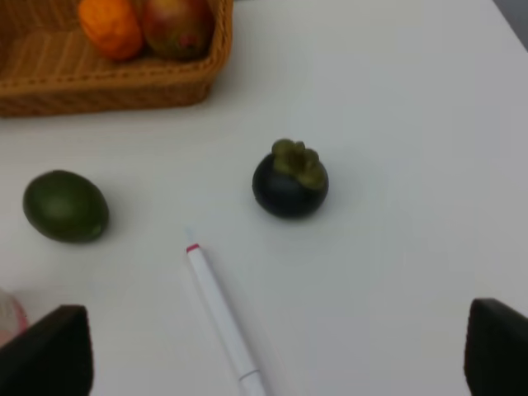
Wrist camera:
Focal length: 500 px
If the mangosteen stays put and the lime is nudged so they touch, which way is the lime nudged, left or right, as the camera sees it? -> right
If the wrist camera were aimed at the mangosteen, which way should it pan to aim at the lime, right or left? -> left
